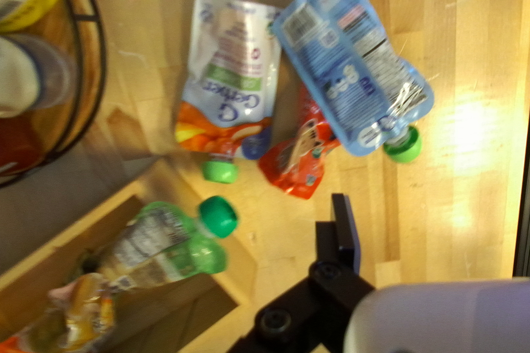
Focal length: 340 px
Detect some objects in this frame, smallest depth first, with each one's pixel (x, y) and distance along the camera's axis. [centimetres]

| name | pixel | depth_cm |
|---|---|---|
| blue food pouch | [369, 95] | 26.4 |
| red food pouch | [295, 166] | 27.8 |

